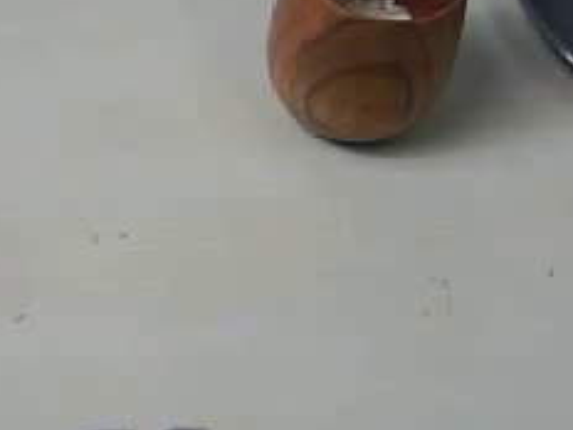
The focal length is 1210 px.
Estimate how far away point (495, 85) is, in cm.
53.1
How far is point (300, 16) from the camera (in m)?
0.458
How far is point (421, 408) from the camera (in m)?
0.435
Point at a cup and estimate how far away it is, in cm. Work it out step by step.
Position in the image: (361, 70)
Edge pixels: (275, 3), (458, 44)
Size in pixels = sqrt((458 - 275)^2 + (44 - 3)^2) = 188 px
Actual size ≈ 7.1 cm
Depth = focal length * actual size / size in pixels = 1210 * 7.1 / 188 = 45.7 cm
